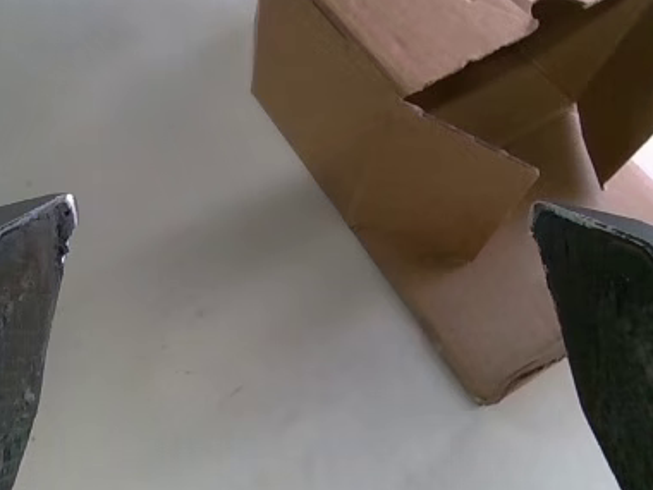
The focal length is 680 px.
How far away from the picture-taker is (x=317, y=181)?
8.87 inches

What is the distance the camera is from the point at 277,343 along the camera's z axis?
0.651 feet

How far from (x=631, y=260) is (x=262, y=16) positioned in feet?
0.523

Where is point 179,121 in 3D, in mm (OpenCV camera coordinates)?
(-52, -43, 231)

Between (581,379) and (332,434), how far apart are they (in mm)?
105

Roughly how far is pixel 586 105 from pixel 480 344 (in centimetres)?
9.9

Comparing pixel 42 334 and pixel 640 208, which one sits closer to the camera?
pixel 42 334

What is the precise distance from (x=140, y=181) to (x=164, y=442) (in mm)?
84

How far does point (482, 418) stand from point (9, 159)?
0.169m

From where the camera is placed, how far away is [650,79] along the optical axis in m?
0.214

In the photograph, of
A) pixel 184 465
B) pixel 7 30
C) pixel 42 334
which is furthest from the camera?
pixel 7 30

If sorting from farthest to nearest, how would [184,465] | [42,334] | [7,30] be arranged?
[7,30], [184,465], [42,334]

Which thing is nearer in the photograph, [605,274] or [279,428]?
[605,274]

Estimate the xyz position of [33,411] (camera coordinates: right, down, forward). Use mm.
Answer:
(-37, 21, 83)

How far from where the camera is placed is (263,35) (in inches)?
8.44

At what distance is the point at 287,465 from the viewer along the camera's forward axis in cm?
18.3

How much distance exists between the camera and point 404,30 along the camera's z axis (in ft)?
0.589

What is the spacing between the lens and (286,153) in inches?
9.04

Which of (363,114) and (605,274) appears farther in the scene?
(363,114)

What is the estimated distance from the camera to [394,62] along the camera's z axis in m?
0.174

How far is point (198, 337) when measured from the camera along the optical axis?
19.7 cm

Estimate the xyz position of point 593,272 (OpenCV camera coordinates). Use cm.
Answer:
(3.4, 0.3, 8.9)

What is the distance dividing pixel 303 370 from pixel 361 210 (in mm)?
53
